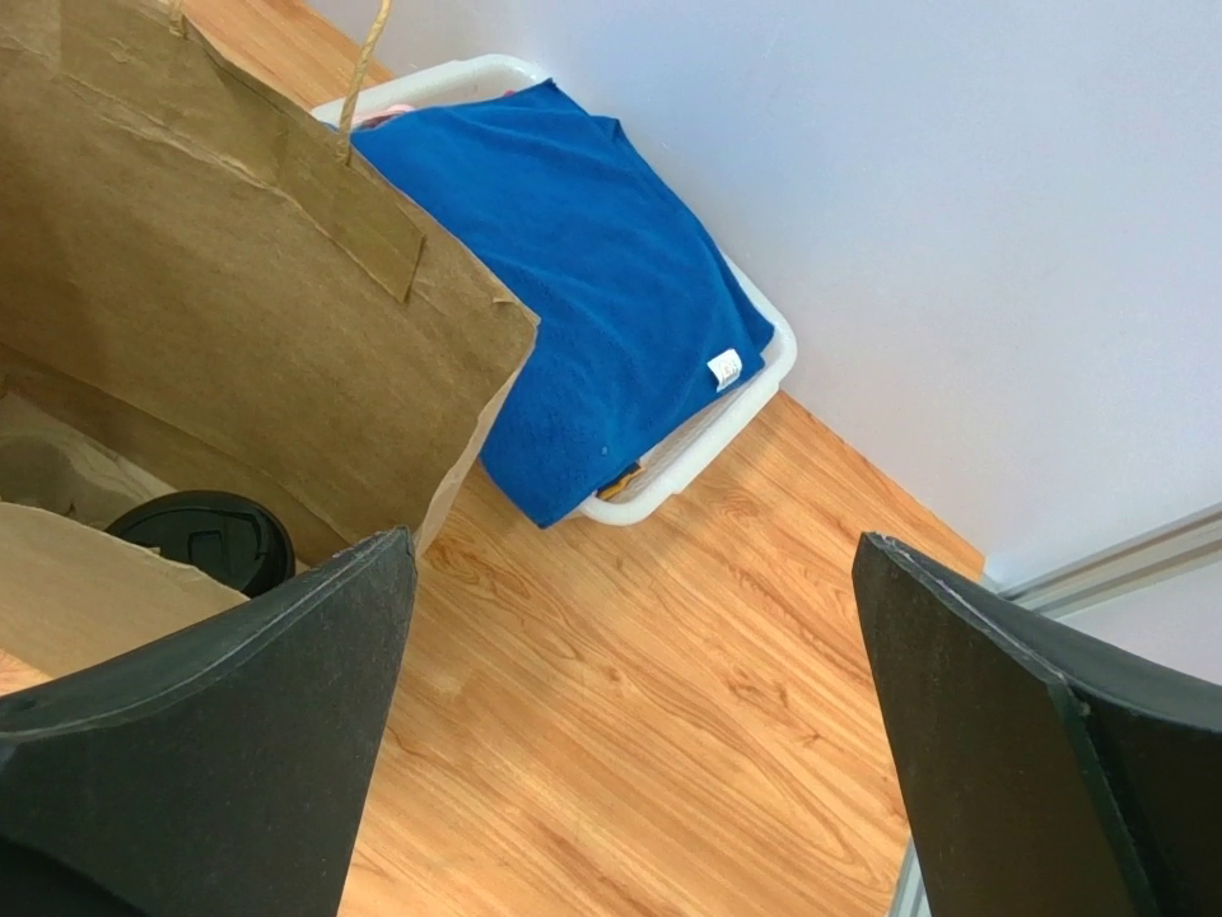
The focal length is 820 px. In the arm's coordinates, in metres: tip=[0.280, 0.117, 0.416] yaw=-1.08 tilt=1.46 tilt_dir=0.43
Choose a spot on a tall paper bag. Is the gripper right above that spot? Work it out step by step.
Tall paper bag: pixel (178, 248)
Spot straight below the gripper: (321, 830)
Error right in the picture ≈ -0.129 m
Error up in the picture ≈ 0.206 m
Picture right, in the arm's axes = (cos(yaw), sin(yaw)) = (cos(-1.08), sin(-1.08)) = (0.471, -0.882)
Picture up, in the arm's axes = (-sin(yaw), cos(yaw)) = (0.882, 0.471)
Move = error right × picture right + error up × picture up = -0.129 × (0.471, -0.882) + 0.206 × (0.882, 0.471) = (0.121, 0.211) m
Goal = tip + move = (0.280, 0.117) + (0.121, 0.211) = (0.401, 0.328) m
Length of the move = √(0.121² + 0.211²) = 0.243 m
Lined up (within 0.02 m)? 0.243 ≥ 0.02, so no
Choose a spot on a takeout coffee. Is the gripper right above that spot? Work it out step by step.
Takeout coffee: pixel (201, 539)
Spot straight below the gripper: (321, 830)
Error right in the picture ≈ -0.093 m
Error up in the picture ≈ 0.116 m
Picture right, in the arm's axes = (cos(yaw), sin(yaw)) = (cos(-1.08), sin(-1.08)) = (0.471, -0.882)
Picture up, in the arm's axes = (-sin(yaw), cos(yaw)) = (0.882, 0.471)
Move = error right × picture right + error up × picture up = -0.093 × (0.471, -0.882) + 0.116 × (0.882, 0.471) = (0.059, 0.137) m
Goal = tip + move = (0.280, 0.117) + (0.059, 0.137) = (0.339, 0.254) m
Length of the move = √(0.059² + 0.137²) = 0.149 m
Lined up (within 0.02 m)? 0.149 ≥ 0.02, so no
